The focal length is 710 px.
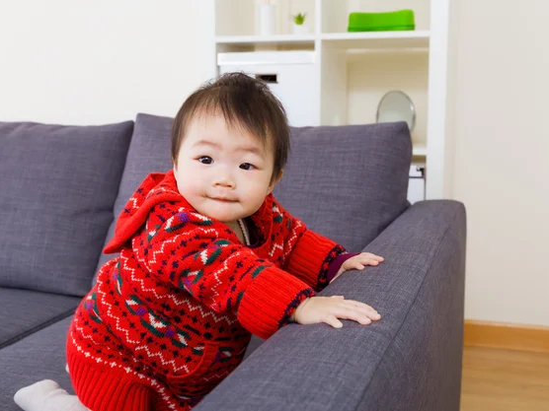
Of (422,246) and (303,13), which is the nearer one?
(422,246)

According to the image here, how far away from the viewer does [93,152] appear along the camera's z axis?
1.85 m

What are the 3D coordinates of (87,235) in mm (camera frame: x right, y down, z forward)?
(-469, 74, 1783)

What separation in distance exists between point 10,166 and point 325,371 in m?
1.39

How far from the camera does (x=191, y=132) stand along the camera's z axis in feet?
3.36

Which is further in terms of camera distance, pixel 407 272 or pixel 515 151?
pixel 515 151

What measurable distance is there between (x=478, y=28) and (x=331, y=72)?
55 cm

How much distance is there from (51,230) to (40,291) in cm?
15

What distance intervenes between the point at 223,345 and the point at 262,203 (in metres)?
0.22

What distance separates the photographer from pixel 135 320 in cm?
103

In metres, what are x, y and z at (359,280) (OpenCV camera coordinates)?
(0.12, 0.11, 1.02)

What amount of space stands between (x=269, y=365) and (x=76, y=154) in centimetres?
126

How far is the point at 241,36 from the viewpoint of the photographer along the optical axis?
6.82 feet

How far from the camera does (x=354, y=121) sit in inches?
95.9

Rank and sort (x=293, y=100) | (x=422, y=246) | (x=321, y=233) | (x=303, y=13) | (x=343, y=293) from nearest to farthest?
(x=343, y=293)
(x=422, y=246)
(x=321, y=233)
(x=293, y=100)
(x=303, y=13)

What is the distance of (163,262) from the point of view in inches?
37.5

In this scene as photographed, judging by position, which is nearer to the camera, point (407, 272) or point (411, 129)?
point (407, 272)

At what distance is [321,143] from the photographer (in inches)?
63.8

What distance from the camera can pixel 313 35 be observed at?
2.03 m

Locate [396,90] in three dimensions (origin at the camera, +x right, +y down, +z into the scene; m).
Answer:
(0.41, -0.39, 2.37)

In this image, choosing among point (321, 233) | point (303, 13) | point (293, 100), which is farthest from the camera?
point (303, 13)

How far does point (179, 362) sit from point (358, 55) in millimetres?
1598

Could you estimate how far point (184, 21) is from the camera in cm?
252
